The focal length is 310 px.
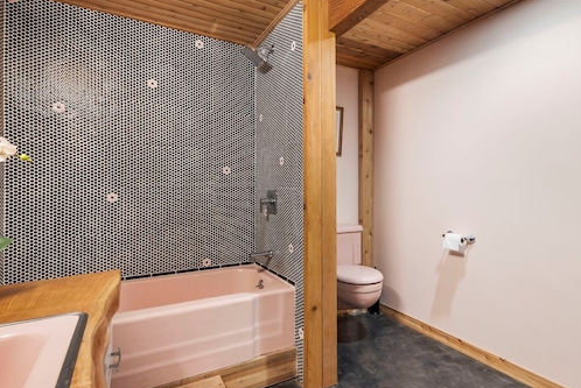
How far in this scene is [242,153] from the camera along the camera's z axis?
102 inches

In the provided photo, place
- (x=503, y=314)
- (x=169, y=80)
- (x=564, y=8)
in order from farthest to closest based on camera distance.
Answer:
(x=169, y=80) → (x=503, y=314) → (x=564, y=8)

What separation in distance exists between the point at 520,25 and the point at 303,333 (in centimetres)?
230

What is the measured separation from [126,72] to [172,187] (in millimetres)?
831

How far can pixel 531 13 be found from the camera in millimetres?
1741

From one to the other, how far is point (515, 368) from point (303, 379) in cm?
129

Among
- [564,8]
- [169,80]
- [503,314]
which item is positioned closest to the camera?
[564,8]

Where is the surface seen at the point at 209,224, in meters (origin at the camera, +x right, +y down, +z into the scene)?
(-0.61, 0.23, 2.49)

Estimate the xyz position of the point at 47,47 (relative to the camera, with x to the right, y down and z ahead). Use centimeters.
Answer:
(-148, -91, 205)

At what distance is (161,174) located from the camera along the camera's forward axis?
234cm

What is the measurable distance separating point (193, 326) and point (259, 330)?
0.39 meters

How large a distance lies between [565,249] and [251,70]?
247cm

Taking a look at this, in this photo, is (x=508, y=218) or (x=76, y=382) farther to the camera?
(x=508, y=218)

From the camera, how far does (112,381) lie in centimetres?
163

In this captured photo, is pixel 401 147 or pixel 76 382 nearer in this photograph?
pixel 76 382

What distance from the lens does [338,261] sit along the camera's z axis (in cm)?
287

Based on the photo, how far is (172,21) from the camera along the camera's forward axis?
2264mm

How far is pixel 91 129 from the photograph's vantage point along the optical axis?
85.1 inches

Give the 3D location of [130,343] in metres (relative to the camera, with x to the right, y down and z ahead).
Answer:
(-0.79, 0.75, 1.68)

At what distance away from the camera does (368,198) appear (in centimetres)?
305

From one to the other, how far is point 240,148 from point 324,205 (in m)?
1.05

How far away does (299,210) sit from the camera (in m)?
1.93
